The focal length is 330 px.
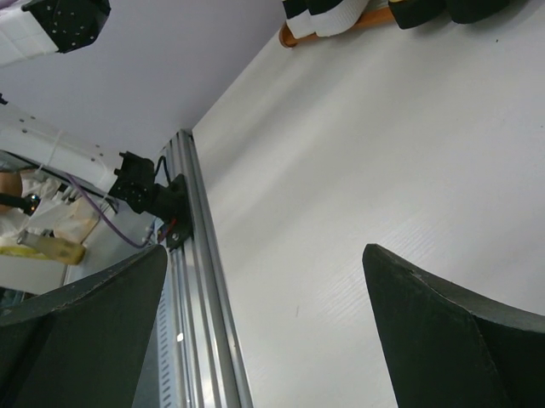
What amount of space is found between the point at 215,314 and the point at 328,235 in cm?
20.7

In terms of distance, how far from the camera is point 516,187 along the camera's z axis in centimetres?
28.3

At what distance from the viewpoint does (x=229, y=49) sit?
816 millimetres

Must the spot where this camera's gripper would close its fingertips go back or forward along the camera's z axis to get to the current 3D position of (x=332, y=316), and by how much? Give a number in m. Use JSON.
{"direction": "forward", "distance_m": 0.200}

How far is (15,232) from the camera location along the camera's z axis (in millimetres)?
1552

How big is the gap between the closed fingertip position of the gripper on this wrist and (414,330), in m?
0.071

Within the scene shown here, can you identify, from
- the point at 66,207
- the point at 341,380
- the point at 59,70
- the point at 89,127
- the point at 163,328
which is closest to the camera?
the point at 341,380

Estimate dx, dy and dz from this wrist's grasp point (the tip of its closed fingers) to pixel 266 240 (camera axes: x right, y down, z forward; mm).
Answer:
(-4, 27, 324)

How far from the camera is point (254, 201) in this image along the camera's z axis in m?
0.534

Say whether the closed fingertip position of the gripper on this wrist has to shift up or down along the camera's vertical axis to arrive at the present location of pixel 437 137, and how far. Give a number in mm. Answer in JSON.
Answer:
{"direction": "up", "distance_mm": 95}

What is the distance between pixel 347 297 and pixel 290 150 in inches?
10.24

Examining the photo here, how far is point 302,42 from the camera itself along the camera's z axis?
0.657 meters

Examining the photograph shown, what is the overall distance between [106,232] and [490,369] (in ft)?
3.380

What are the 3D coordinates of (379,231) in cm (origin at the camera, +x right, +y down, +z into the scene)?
(11.4, 2.6, 35.5)

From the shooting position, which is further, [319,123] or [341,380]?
[319,123]

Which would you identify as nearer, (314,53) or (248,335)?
(248,335)

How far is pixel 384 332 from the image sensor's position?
0.123 metres

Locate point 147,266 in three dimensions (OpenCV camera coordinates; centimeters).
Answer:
(-4.7, 2.2, 12.5)

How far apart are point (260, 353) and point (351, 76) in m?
0.411

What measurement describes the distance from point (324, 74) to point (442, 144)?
0.276 metres

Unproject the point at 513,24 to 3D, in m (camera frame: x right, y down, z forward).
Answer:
(0.258, -0.195, 0.352)

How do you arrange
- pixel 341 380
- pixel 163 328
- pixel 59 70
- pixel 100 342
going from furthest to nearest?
pixel 59 70 → pixel 163 328 → pixel 341 380 → pixel 100 342

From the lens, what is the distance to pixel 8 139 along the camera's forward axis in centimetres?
48.9

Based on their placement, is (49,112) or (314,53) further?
(49,112)

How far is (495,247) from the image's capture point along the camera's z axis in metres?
0.274

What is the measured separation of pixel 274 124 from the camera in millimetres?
593

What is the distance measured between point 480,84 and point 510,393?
1.225ft
